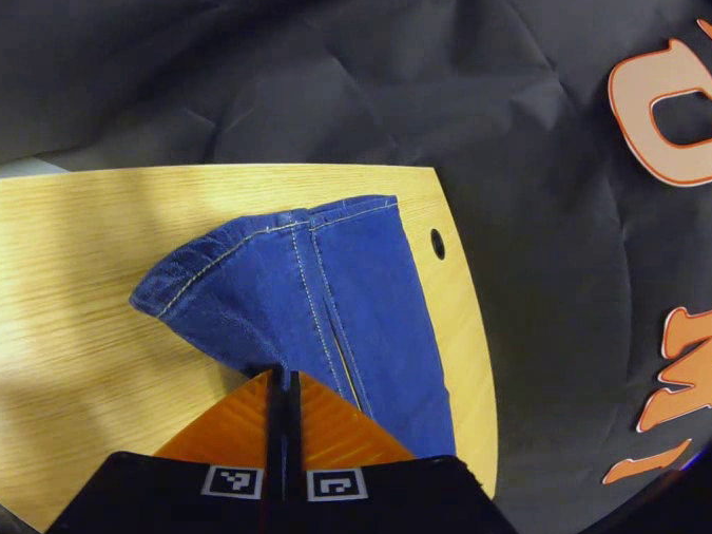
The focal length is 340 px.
How much distance separates the camera from point (106, 299)?
Answer:
Roughly 0.151 m from the viewpoint.
How much distance separates the camera from point (487, 214)?
Answer:
Roughly 0.672 m from the viewpoint.
How much distance separates the camera from point (191, 201)?
Answer:
Roughly 0.213 m from the viewpoint.
How much distance separates the camera from point (110, 51)?
Answer:
Roughly 0.338 m from the viewpoint.
How much distance separates the camera from point (386, 192)?
Answer:
Roughly 0.472 m from the viewpoint.
